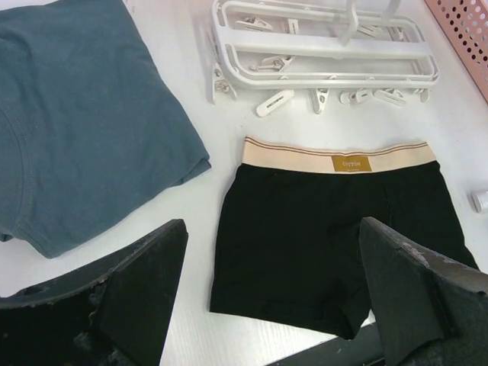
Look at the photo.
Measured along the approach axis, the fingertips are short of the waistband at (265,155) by 20 centimetres.
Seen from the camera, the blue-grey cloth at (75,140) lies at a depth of 31 centimetres.
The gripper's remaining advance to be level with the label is 22 centimetres.
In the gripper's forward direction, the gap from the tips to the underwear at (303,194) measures 17 centimetres.
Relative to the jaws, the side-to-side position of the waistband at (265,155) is 1 centimetre to the left.
